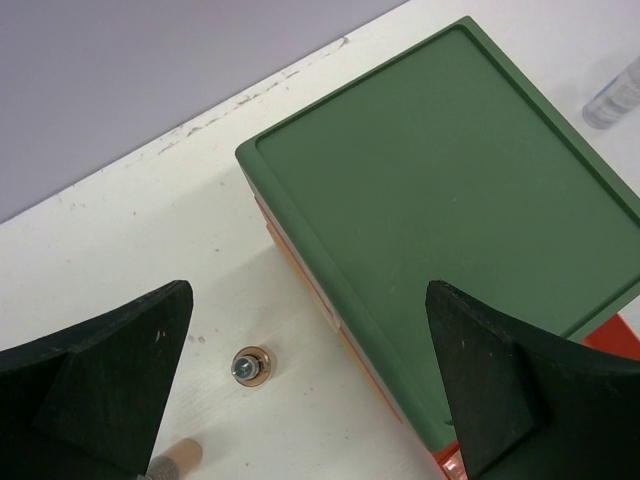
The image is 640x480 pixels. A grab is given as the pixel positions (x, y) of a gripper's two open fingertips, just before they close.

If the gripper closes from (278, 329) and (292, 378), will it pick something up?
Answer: No

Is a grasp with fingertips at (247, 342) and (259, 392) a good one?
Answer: Yes

